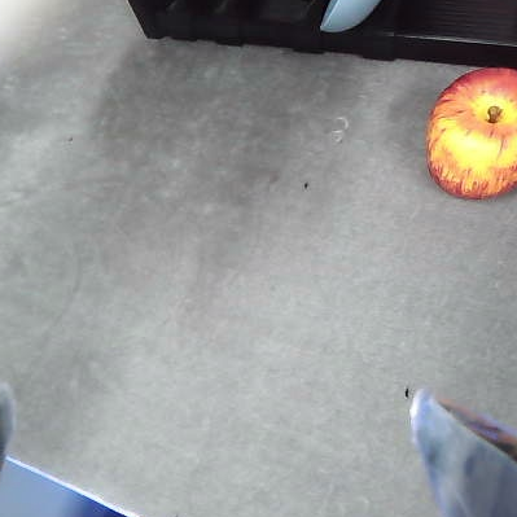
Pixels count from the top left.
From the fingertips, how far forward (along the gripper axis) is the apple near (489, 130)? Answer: 22.8 centimeters
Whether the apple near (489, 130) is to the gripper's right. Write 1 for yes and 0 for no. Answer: 1
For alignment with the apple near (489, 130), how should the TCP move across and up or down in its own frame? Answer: 15.4 centimeters right and 3.8 centimeters up
